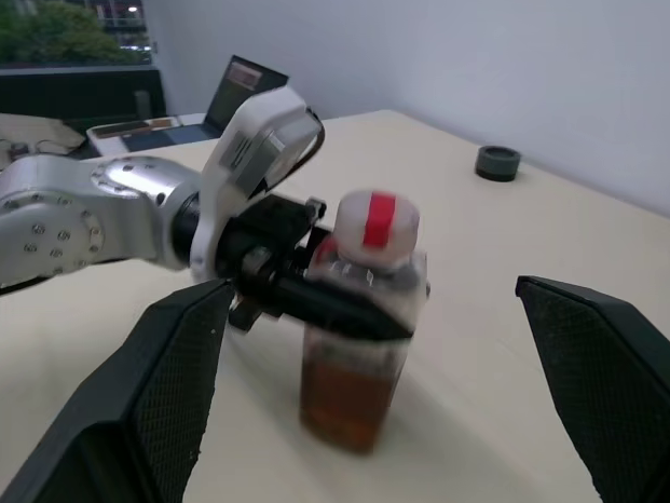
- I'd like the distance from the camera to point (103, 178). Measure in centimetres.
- 25.4 cm
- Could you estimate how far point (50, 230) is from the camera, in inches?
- 9.1 in
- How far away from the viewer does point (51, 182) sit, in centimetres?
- 23.3 cm
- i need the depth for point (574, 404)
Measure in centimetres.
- 8.0 cm
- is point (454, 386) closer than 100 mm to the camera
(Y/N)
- N
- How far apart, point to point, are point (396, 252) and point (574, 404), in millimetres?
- 130 mm
